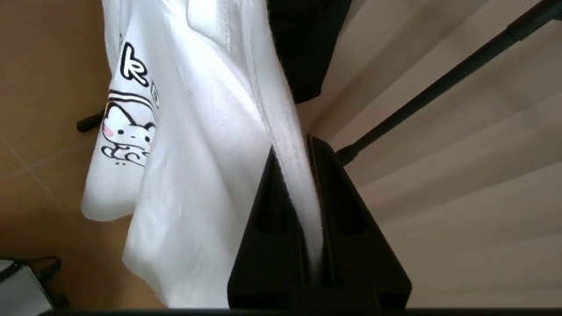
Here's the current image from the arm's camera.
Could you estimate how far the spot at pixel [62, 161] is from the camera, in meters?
1.000 m from the camera.

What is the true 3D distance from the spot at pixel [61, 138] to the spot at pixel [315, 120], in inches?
That's roughly 38.0 in.

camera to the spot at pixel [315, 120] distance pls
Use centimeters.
I'd estimate 114.4 cm.

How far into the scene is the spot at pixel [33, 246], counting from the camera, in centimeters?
Around 87.0 cm.

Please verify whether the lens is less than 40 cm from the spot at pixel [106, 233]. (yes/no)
No.

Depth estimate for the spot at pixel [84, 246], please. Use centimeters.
About 93.4 cm.

